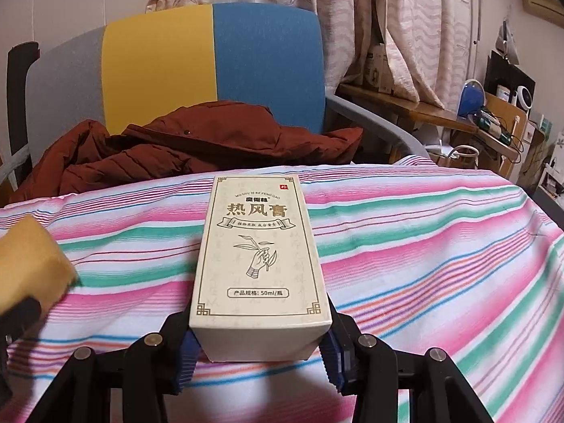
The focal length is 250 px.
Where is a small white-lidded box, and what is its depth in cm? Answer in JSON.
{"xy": [259, 301], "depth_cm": 8.7}
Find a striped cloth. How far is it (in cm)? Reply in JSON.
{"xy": [447, 258], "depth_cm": 17.8}
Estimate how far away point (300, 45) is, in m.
0.66
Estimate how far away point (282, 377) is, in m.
0.12
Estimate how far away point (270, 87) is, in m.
0.71
